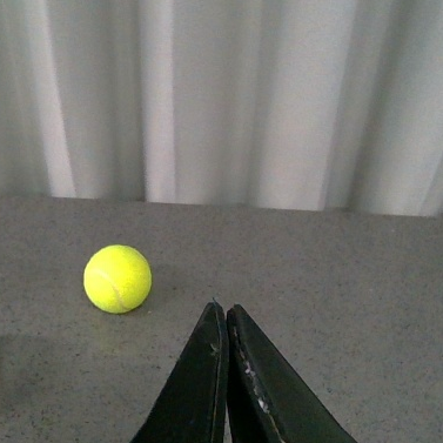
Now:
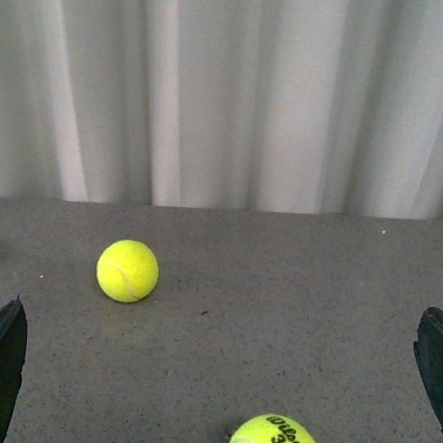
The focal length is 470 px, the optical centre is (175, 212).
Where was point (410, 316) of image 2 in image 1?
[425, 327]
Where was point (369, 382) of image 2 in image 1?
[384, 404]
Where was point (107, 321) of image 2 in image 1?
[95, 335]
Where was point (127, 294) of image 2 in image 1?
[117, 305]
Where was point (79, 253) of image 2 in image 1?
[65, 256]
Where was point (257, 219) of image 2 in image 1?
[258, 217]
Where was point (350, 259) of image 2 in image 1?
[358, 261]
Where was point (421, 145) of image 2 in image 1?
[434, 138]
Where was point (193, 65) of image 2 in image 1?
[189, 51]
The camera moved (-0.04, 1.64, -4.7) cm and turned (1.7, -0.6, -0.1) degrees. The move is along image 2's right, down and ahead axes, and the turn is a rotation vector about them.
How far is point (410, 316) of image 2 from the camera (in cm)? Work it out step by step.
In image 1: (425, 327)
Lens distortion: small
Corrected for the turn = (425, 327) rotated by (-1.7, 0.6, 0.1) degrees = (433, 343)
Parallax in y = 343 − 316 = 27 px
Pixels from centre = 343 − 212 = 131 px
Depth = (focal length × move down − pixels from centre × move ahead) ÷ parallax = (470 × 1.64 − 131 × (-4.7)) ÷ 27 = (770.8 − (-615.7)) ÷ 27 = 1386.5 ÷ 27 = 51.4 cm
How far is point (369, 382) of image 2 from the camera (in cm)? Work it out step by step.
In image 1: (384, 404)
Lens distortion: small
Corrected for the turn = (384, 404) rotated by (-1.7, 0.6, 0.1) degrees = (392, 422)
Parallax in y = 422 − 382 = 40 px
Pixels from centre = 422 − 212 = 210 px
Depth = (focal length × move down − pixels from centre × move ahead) ÷ parallax = (470 × 1.64 − 210 × (-4.7)) ÷ 40 = (770.8 − (-987)) ÷ 40 = 1757.8 ÷ 40 = 43.9 cm
